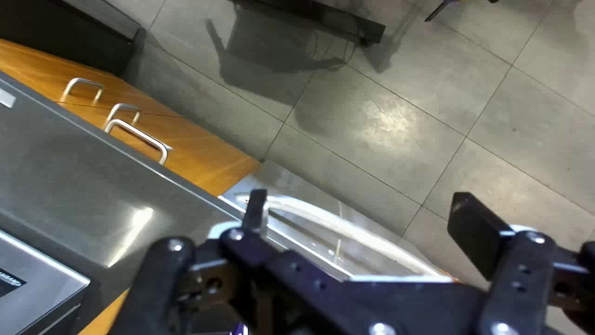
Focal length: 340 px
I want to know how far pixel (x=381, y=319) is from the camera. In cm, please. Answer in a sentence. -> Its depth is about 7.1 centimetres.
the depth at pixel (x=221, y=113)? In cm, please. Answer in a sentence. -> It's 126.9 centimetres away.
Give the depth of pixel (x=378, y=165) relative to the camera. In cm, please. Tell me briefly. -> About 128.6 centimetres.
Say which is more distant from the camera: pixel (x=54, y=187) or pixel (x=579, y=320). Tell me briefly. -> pixel (x=54, y=187)
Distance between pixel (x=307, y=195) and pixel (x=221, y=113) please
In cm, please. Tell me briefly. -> About 54.6 centimetres, straight-line.
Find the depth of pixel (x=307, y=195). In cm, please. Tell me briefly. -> 91.4 centimetres from the camera.
